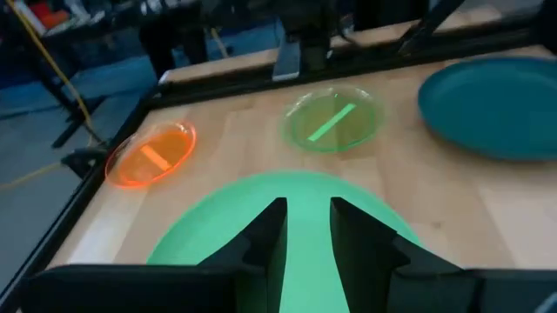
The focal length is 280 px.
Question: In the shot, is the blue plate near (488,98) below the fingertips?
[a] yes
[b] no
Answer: [b] no

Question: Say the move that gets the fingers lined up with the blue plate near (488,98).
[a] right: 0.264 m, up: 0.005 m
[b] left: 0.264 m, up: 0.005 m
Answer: [a] right: 0.264 m, up: 0.005 m

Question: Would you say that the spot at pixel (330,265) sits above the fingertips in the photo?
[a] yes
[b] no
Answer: [b] no

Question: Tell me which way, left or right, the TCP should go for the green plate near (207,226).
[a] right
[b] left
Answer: [b] left

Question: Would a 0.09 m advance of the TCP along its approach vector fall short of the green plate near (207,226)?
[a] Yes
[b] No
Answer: [a] Yes

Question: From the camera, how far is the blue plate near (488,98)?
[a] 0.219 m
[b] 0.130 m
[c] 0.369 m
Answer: [c] 0.369 m

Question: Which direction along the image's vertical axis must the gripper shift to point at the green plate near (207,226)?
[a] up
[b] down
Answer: [b] down

